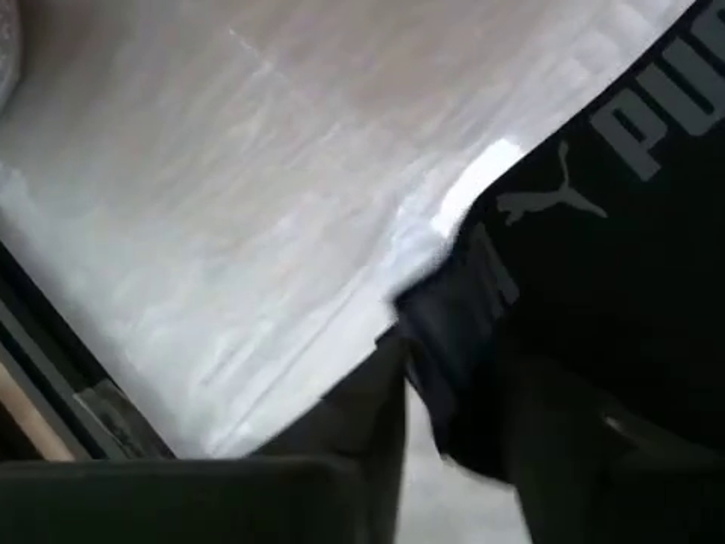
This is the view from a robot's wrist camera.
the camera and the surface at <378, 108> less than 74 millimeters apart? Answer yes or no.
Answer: No
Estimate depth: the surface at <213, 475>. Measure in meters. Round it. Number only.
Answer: 0.04
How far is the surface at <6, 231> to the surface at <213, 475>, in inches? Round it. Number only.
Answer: 10
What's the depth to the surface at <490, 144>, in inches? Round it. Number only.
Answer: 7
